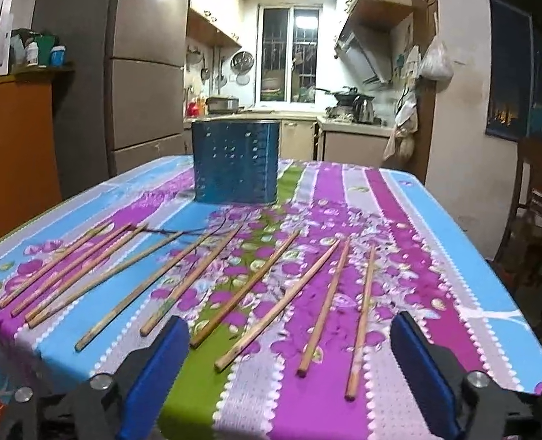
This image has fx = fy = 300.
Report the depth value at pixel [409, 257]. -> Depth: 35.1 centimetres.
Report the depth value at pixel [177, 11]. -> Depth: 118.8 centimetres.
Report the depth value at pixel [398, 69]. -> Depth: 197.4 centimetres.
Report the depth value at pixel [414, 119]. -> Depth: 148.6 centimetres.
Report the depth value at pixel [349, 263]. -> Depth: 34.0 centimetres.
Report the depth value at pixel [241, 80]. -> Depth: 348.2 centimetres.
